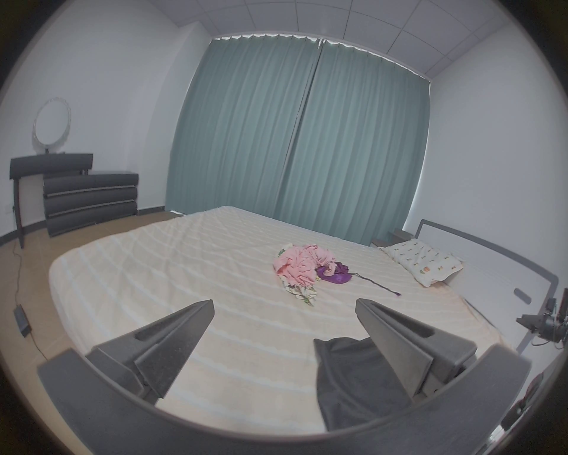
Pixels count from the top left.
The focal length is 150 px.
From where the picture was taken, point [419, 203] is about 1.400 meters away.
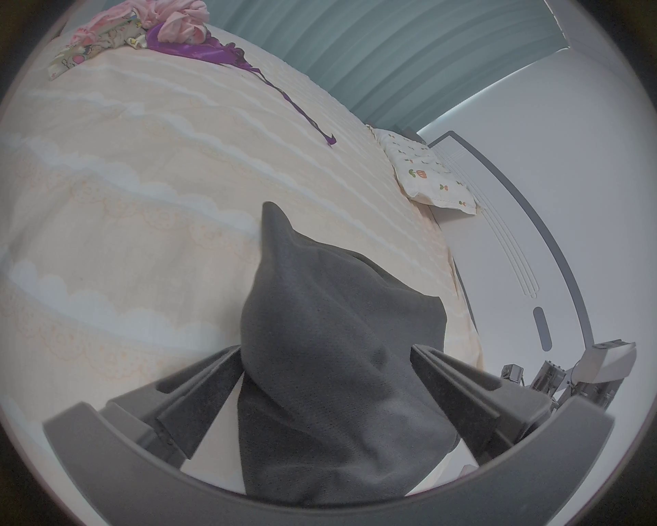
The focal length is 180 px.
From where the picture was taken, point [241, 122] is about 0.157 meters away.
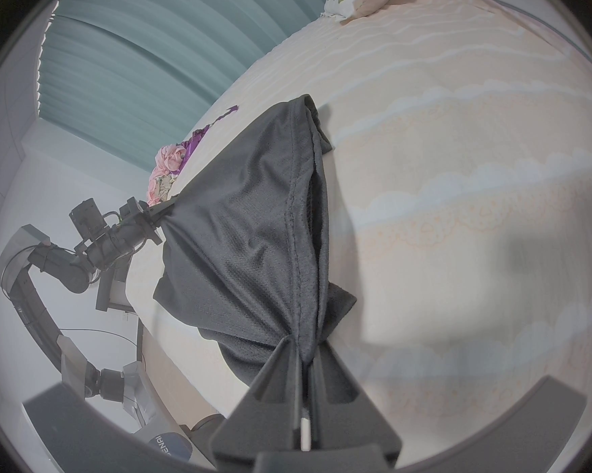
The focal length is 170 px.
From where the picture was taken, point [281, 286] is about 0.098 meters away.
